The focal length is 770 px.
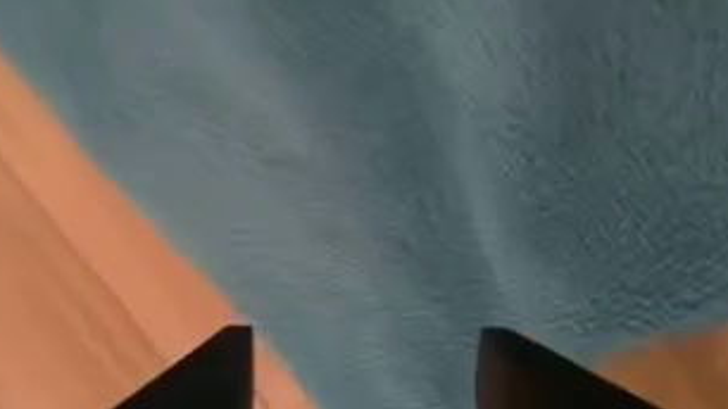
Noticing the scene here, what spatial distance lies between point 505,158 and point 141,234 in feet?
0.326

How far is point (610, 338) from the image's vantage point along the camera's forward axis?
16.7 centimetres

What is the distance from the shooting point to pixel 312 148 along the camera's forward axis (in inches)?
6.60

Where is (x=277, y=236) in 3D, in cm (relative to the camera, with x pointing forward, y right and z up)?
(18.4, -2.1, -0.8)

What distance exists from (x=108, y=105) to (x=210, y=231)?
1.54 inches

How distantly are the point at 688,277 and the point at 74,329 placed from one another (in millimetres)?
173

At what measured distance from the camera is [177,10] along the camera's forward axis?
16.1 cm

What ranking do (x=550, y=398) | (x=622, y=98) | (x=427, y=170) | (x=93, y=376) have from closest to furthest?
(x=550, y=398)
(x=622, y=98)
(x=427, y=170)
(x=93, y=376)

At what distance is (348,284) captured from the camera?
0.184 metres

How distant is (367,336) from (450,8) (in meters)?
0.085

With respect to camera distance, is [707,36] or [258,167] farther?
[258,167]

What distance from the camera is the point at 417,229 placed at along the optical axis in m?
0.169

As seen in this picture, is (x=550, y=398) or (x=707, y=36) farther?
(x=707, y=36)

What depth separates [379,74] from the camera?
0.503 ft

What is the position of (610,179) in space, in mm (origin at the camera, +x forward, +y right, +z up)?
(149, 46, 5)

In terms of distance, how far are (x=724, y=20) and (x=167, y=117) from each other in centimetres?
11.4

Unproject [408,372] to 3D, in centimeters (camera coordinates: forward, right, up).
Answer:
(19.2, 1.1, -4.2)

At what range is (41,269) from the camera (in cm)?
22.2

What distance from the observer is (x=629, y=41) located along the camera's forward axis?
135 mm

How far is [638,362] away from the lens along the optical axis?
0.167 m

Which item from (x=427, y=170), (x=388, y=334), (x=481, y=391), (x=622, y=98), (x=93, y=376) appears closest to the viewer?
(x=481, y=391)

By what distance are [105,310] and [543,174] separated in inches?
5.34

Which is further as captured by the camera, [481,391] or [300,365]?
[300,365]
